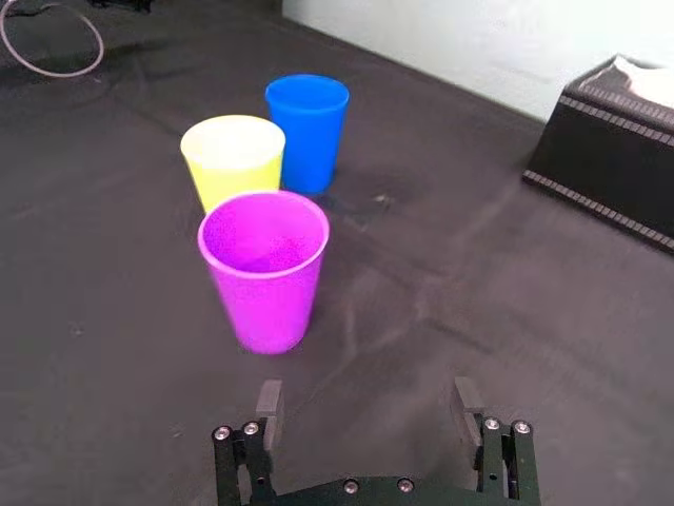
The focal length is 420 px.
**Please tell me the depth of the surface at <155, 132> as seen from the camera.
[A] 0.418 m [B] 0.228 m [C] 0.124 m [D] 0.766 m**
[A] 0.418 m

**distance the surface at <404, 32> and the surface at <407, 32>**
0.006 m

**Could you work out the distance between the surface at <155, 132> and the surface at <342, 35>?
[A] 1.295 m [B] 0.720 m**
[B] 0.720 m

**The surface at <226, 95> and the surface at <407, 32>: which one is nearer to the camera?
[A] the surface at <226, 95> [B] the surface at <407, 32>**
[A] the surface at <226, 95>

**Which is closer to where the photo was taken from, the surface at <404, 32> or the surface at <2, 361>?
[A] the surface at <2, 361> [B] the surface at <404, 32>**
[A] the surface at <2, 361>

